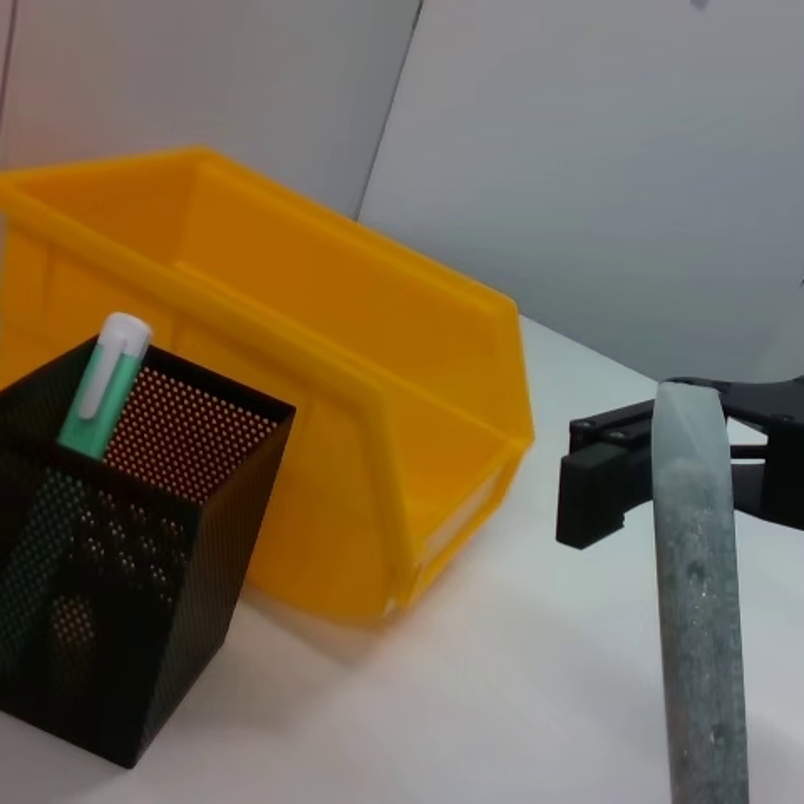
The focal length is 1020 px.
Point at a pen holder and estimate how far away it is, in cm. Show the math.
Position in the image: (101, 570)
Endpoints: (37, 726), (156, 349)
Span in pixels = √((156 - 37)² + (726 - 349)²) = 395 px
Real span ≈ 12.8 cm
Distance from the camera = focal length · real span / span in pixels = 1020 · 12.8 / 395 = 33.1 cm
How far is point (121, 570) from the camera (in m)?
0.299
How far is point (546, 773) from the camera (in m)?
0.393
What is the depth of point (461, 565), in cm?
49.0
